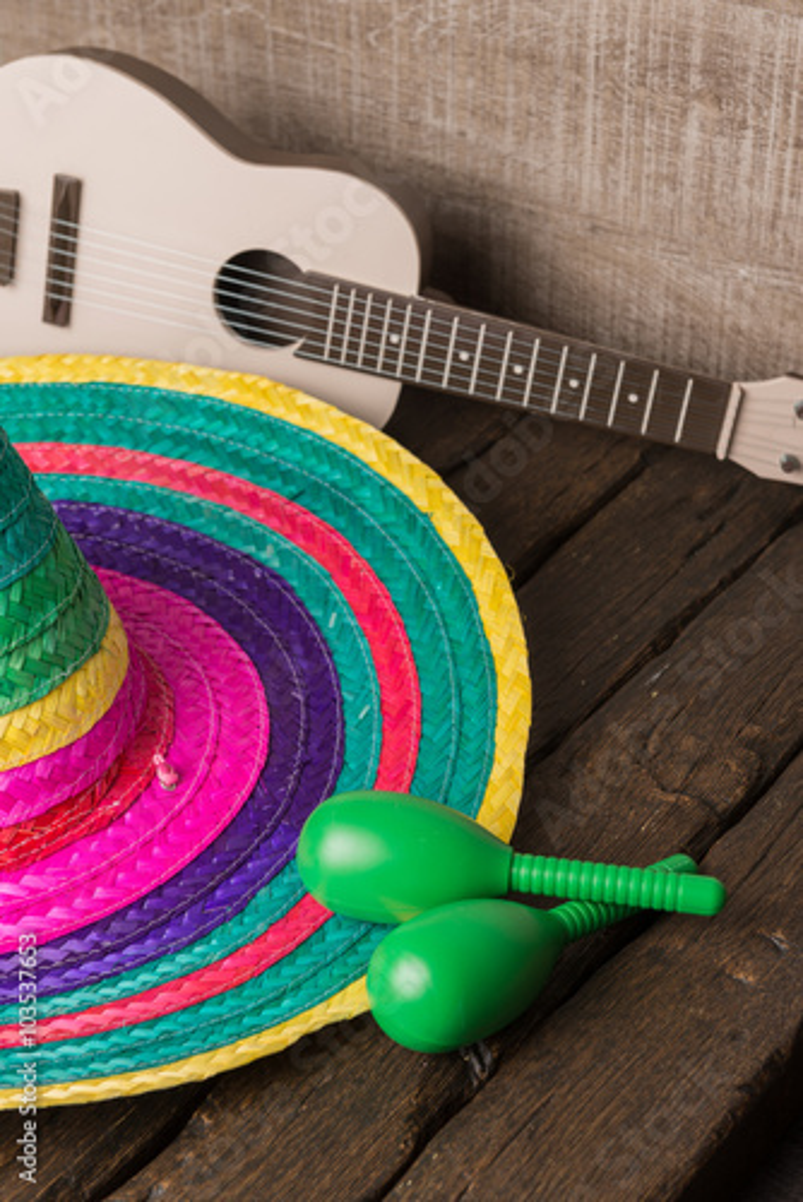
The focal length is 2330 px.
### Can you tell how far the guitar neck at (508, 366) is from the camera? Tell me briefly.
The depth is 1171mm.

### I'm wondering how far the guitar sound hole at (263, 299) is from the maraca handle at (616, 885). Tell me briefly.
Straight line: 412mm.

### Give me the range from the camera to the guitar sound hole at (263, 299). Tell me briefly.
Approximately 1206mm.

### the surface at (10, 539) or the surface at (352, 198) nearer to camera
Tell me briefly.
The surface at (10, 539) is closer to the camera.

